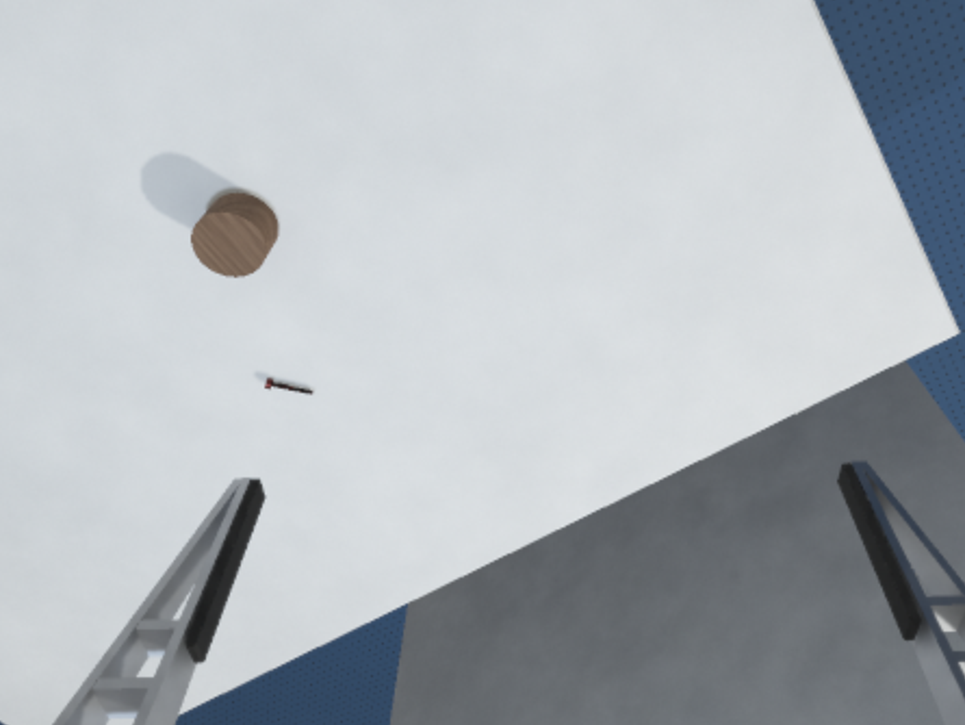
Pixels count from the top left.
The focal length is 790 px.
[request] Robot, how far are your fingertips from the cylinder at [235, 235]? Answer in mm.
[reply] 267mm.
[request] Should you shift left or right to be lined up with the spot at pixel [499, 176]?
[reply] Left.
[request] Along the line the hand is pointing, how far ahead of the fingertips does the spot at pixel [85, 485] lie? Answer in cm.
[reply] 22.7cm.
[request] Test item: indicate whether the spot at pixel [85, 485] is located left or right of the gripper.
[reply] Left.
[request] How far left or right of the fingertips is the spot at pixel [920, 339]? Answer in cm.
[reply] Right 20.2cm.
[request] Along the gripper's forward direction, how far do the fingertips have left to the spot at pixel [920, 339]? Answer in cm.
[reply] 24.1cm.
